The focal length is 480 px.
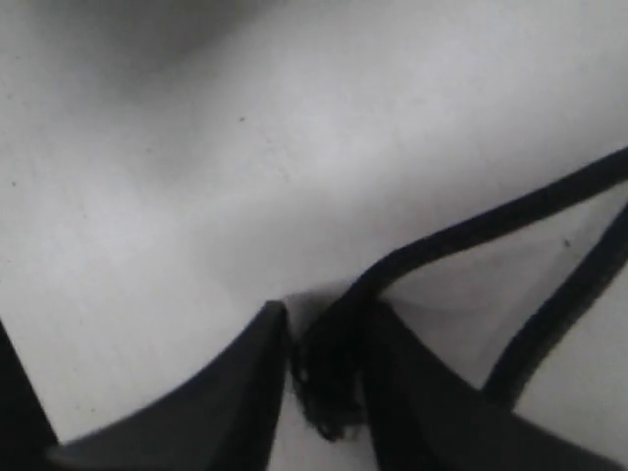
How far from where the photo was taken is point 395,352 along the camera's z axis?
3.58 inches

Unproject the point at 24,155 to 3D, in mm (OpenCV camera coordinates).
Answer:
(-77, -17, 131)

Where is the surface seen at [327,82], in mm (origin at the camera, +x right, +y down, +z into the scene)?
(3, -31, 112)

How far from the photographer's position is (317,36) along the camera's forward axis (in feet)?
0.360

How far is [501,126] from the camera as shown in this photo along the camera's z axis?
0.346 feet

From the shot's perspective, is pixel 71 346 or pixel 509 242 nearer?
pixel 509 242

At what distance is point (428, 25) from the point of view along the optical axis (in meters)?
0.105

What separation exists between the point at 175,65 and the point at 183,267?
5.1cm

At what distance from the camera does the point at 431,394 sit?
3.00 inches

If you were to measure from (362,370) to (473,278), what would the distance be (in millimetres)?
34

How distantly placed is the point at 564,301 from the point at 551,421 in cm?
3.1

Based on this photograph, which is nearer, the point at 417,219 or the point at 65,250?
the point at 417,219

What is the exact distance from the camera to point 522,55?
10.2 centimetres

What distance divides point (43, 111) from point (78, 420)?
8.9cm

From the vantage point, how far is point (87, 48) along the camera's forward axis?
0.398 ft

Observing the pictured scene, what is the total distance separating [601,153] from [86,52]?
122 mm

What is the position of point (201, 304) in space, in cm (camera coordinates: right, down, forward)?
(-2.9, 2.3, 12.8)

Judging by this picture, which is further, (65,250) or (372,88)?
(65,250)

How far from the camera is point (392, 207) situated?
11.4 centimetres

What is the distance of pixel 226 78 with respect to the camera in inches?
4.55

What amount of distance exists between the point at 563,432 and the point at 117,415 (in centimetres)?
11.8
